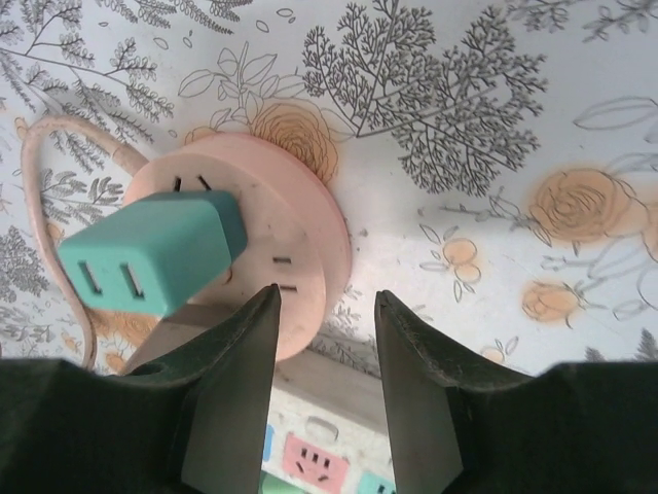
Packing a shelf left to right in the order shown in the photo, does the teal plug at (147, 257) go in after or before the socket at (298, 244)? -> before
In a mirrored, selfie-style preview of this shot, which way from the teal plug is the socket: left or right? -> left
